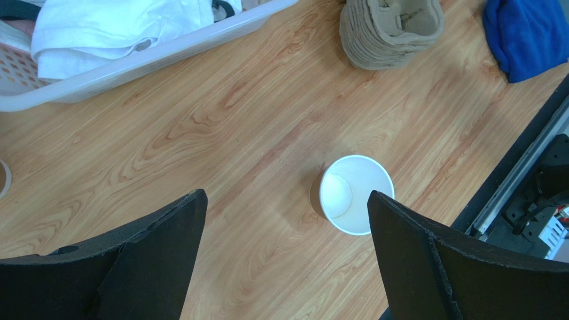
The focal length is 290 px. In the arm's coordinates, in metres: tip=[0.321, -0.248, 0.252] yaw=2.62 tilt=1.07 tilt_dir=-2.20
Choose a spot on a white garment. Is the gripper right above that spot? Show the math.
White garment: at (90, 31)
Where the gripper would land: (254, 209)
Gap right in the image: about -0.178 m
Gap up in the image: about 0.171 m
Image right, in the arm's axes = (cos(yaw), sin(yaw)) = (cos(2.62), sin(2.62)) = (-0.867, 0.498)
Image up, in the arm's axes = (-sin(yaw), cos(yaw)) = (-0.498, -0.867)
Move = gap right * image right + gap up * image up = -0.178 * (-0.867, 0.498) + 0.171 * (-0.498, -0.867) = (0.069, -0.237) m
New position = tip + move = (0.321, -0.248) + (0.069, -0.237) = (0.390, -0.485) m
Length of the move = sqrt(0.069^2 + (-0.237)^2) = 0.247 m
Lined up (within 0.02 m)? 0.247 >= 0.02, so no
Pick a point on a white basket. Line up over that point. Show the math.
White basket: at (18, 96)
Where the gripper would land: (254, 209)
Gap right in the image: about -0.215 m
Gap up in the image: about 0.091 m
Image right, in the arm's axes = (cos(yaw), sin(yaw)) = (cos(2.62), sin(2.62)) = (-0.867, 0.498)
Image up, in the arm's axes = (-sin(yaw), cos(yaw)) = (-0.498, -0.867)
Move = gap right * image right + gap up * image up = -0.215 * (-0.867, 0.498) + 0.091 * (-0.498, -0.867) = (0.141, -0.186) m
New position = tip + move = (0.321, -0.248) + (0.141, -0.186) = (0.462, -0.434) m
Length of the move = sqrt(0.141^2 + (-0.186)^2) = 0.233 m
Lined up before moving (within 0.02 m)? 0.233 >= 0.02, so no
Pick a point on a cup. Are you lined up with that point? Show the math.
Cup: at (356, 176)
Where the gripper would land: (254, 209)
Gap right in the image: about 0.127 m
Gap up in the image: about 0.043 m
Image right, in the arm's axes = (cos(yaw), sin(yaw)) = (cos(2.62), sin(2.62)) = (-0.867, 0.498)
Image up, in the arm's axes = (-sin(yaw), cos(yaw)) = (-0.498, -0.867)
Move = gap right * image right + gap up * image up = 0.127 * (-0.867, 0.498) + 0.043 * (-0.498, -0.867) = (-0.132, 0.026) m
New position = tip + move = (0.321, -0.248) + (-0.132, 0.026) = (0.189, -0.222) m
Length of the move = sqrt((-0.132)^2 + 0.026^2) = 0.135 m
Lined up (within 0.02 m)? 0.135 >= 0.02, so no
